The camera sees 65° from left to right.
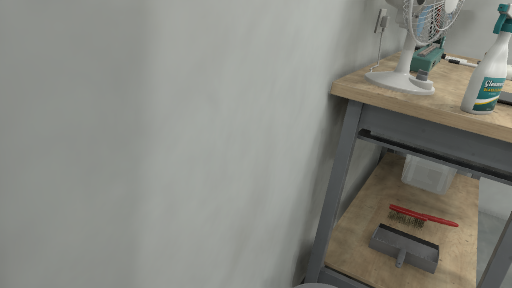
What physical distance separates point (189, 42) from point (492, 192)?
2.51m

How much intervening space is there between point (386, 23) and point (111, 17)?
48.59 inches

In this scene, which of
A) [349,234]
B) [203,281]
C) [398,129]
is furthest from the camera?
[349,234]

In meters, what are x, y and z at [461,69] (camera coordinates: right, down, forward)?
(0.904, -0.328, 1.762)

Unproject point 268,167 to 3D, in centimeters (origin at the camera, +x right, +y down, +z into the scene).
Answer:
(2.9, 5.4, 92.1)

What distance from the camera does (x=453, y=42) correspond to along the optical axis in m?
2.33

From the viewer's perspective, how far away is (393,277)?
4.622 ft

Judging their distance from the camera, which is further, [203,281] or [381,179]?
[381,179]

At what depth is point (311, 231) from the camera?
1549 millimetres

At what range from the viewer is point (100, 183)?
45.9 cm

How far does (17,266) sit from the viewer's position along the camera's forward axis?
0.39 meters

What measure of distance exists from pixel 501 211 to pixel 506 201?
0.07 m

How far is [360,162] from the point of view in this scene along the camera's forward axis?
2087 mm

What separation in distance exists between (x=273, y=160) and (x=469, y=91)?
1.750 feet

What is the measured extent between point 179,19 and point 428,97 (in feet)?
2.85

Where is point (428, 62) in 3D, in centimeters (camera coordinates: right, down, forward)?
(61.5, -29.1, 142.8)

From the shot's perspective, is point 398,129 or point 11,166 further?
point 398,129

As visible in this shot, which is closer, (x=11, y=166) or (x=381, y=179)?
(x=11, y=166)

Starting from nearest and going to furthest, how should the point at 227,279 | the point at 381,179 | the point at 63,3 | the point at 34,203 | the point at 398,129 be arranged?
the point at 63,3, the point at 34,203, the point at 227,279, the point at 398,129, the point at 381,179

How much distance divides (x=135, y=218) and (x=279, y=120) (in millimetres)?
440

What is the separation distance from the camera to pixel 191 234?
2.270 ft

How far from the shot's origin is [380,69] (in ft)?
4.75

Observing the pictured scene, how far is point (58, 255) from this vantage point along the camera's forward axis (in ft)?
1.43
